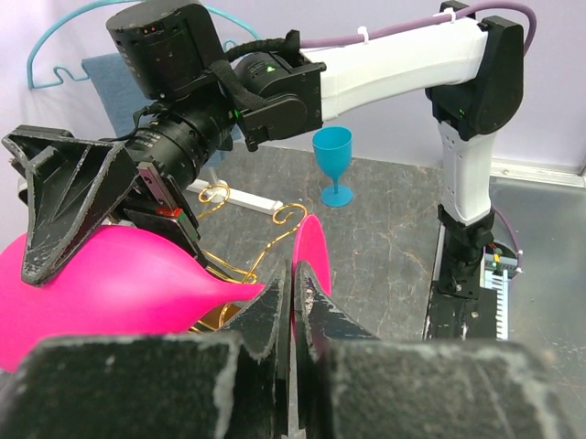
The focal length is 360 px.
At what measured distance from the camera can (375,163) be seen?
0.921 meters

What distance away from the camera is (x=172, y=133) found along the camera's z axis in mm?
264

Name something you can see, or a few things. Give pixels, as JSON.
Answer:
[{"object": "blue wine glass", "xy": [330, 165]}]

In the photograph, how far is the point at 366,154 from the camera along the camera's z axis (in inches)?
38.24

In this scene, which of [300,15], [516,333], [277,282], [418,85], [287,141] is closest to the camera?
[277,282]

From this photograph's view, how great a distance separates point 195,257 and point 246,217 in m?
0.579

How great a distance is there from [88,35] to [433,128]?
0.769m

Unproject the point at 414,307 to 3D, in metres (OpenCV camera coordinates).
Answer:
(0.208, 0.160, 0.641)

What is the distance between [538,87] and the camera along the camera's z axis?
0.721 metres

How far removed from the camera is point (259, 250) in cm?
77.3

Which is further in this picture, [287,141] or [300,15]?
[287,141]

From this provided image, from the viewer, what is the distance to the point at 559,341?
1.871 ft

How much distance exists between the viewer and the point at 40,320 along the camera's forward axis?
0.163 meters

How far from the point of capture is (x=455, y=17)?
35.3cm

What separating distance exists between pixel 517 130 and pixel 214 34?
30.60 inches

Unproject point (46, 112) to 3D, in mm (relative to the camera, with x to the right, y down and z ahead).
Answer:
(-459, -194, 642)

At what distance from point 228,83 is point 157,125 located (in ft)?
0.203

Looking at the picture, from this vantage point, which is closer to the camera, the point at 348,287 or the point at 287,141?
the point at 348,287
